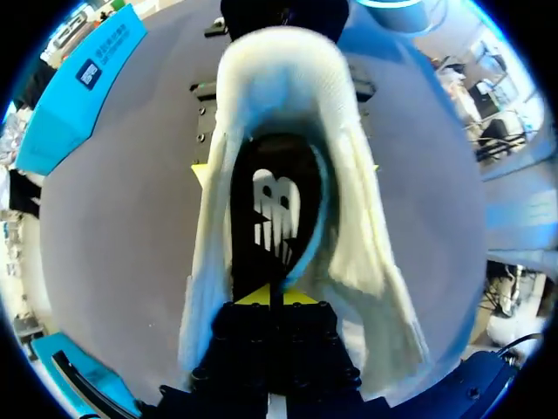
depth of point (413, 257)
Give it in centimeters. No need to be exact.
Around 15 cm.
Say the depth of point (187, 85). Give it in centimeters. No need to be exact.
Roughly 17 cm.
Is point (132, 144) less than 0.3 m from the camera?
yes
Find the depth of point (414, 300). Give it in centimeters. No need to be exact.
About 14 cm.
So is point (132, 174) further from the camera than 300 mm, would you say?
no
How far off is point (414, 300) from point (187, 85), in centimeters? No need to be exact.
36 cm
